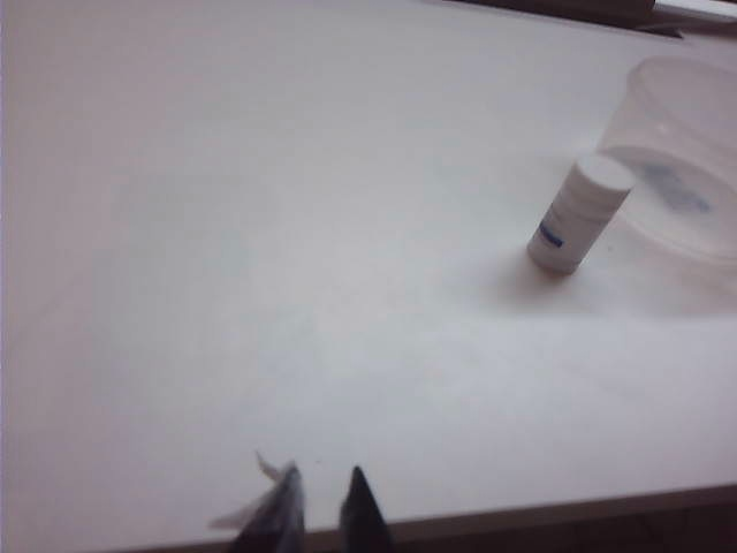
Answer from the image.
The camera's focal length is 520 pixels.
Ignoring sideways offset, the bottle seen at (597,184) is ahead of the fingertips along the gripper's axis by 19.3 centimetres.
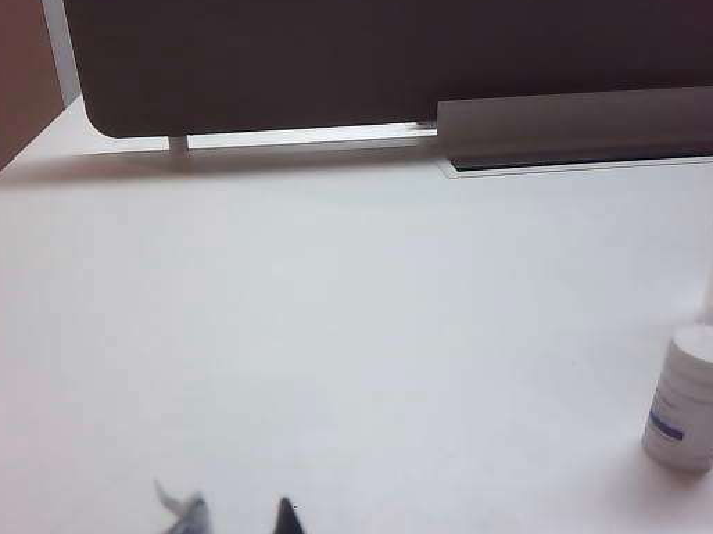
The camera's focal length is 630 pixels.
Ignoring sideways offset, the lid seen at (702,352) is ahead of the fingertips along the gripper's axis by 16.3 centimetres.
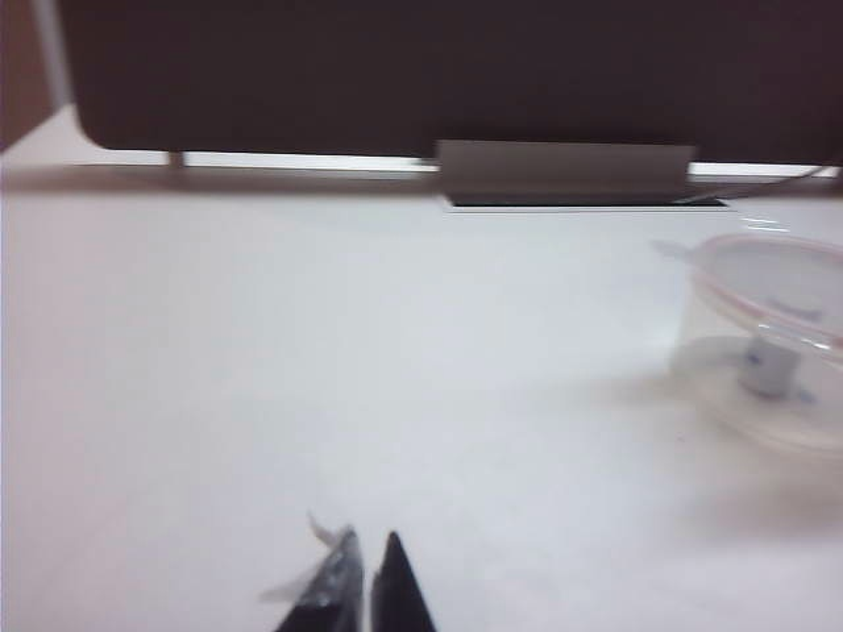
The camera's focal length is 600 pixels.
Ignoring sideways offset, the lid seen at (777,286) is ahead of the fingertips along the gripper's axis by 32.9 centimetres.
